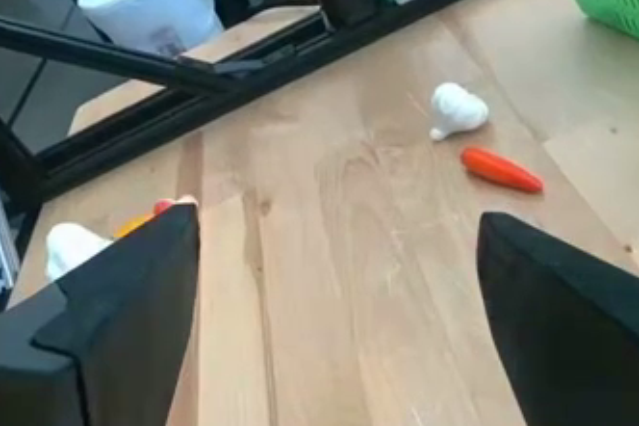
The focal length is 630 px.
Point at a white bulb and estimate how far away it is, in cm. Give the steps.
Location: (460, 110)
Edges: (432, 111), (487, 111)
Span in pixels = 487 - 432 = 55 px
True span ≈ 3.5 cm
Depth = focal length * true span / span in pixels = 630 * 3.5 / 55 = 40.1 cm
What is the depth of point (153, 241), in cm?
8.8
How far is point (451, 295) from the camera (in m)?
0.321
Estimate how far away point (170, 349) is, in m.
0.087
